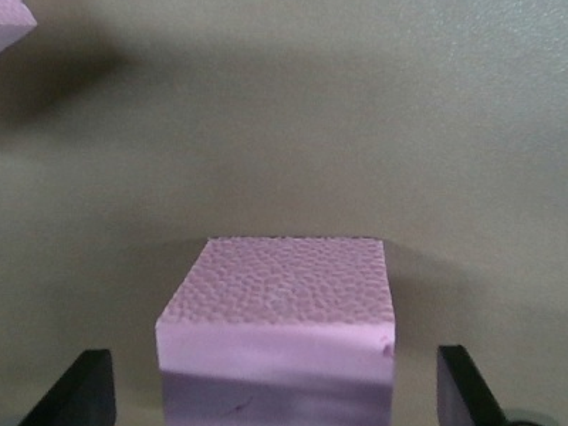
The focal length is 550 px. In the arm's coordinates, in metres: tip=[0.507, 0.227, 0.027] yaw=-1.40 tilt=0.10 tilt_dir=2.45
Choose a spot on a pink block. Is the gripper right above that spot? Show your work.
Pink block: at (276, 330)
Going straight down, the gripper lands at: (276, 354)
Error right in the picture ≈ 0.004 m
Error up in the picture ≈ 0.021 m
Picture right, in the arm's axes = (cos(yaw), sin(yaw)) = (cos(-1.40), sin(-1.40)) = (0.170, -0.985)
Picture up, in the arm's axes = (-sin(yaw), cos(yaw)) = (0.985, 0.170)
Move = error right · picture right + error up · picture up = 0.004 · (0.170, -0.985) + 0.021 · (0.985, 0.170) = (0.021, 0.000) m
Goal = tip + move = (0.507, 0.227) + (0.021, 0.000) = (0.528, 0.227) m
Length of the move = √(0.021² + 0.000²) = 0.021 m
Lined up (within 0.02 m)? 0.021 ≥ 0.02, so no
